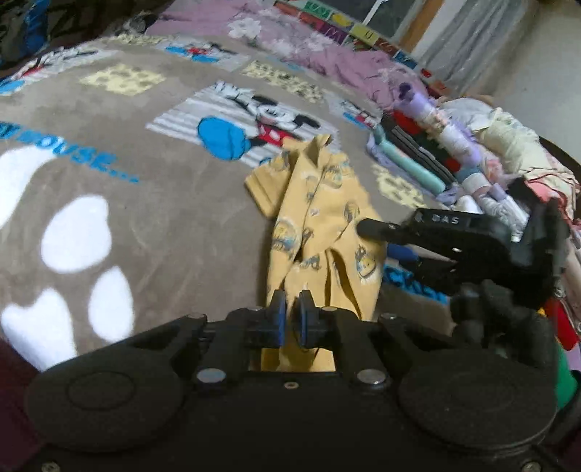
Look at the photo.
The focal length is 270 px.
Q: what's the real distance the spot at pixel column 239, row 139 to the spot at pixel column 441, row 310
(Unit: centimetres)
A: roughly 36.0 centimetres
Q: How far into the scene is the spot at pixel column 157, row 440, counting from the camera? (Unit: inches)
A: roughly 1.4 inches
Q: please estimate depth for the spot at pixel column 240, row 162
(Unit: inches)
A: roughly 12.5 inches
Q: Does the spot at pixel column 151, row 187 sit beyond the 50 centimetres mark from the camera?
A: no
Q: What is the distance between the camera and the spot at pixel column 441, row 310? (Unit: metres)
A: roughly 0.307 metres
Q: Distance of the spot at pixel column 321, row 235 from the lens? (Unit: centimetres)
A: roughly 22.0 centimetres
